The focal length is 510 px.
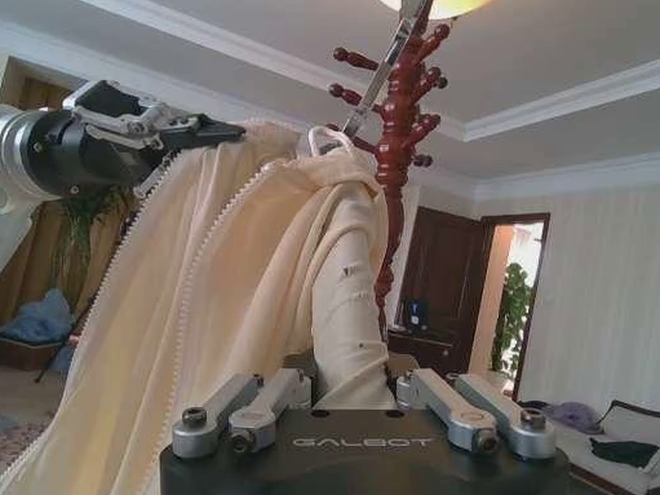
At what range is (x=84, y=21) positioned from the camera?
349.9cm

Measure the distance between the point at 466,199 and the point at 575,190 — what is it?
129.9cm

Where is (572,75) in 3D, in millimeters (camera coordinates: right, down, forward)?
(1524, -1080, 3186)

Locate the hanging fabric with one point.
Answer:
[249, 312]

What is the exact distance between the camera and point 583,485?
360.7 centimetres

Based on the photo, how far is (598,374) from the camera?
12.913 feet

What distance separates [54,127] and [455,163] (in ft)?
16.661

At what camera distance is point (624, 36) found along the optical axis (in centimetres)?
268.2

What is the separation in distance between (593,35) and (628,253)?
1.924 m

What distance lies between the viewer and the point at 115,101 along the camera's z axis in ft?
1.079

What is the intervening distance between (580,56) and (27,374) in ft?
13.179

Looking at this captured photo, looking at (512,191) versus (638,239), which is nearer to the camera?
(638,239)

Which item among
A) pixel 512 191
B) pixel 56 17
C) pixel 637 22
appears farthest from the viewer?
pixel 512 191

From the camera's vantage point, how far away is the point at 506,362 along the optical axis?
226.62 inches

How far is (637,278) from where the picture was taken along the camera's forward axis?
3.830 m

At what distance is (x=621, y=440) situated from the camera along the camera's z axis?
11.311ft

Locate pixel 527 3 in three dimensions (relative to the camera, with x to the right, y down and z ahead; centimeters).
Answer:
(99.9, -123.7, 256.2)
